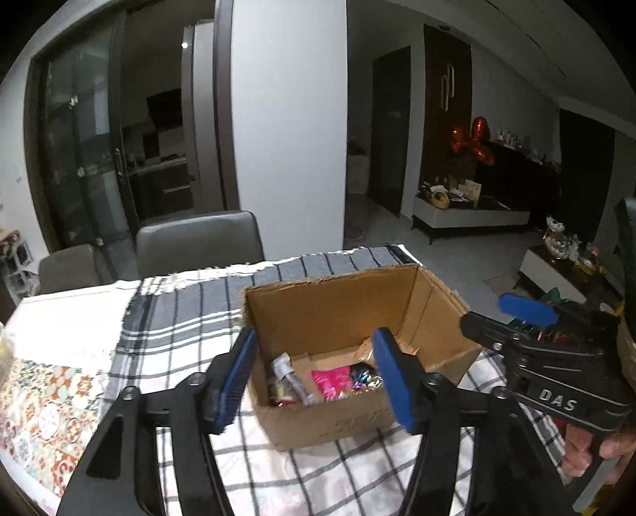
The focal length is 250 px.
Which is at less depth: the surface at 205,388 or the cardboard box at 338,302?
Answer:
The surface at 205,388
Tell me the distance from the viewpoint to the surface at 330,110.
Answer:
106.7 centimeters
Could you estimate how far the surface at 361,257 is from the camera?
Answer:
61.1 centimeters
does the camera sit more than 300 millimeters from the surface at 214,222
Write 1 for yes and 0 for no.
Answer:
1
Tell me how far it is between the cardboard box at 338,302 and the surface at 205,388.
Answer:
24.1 centimeters
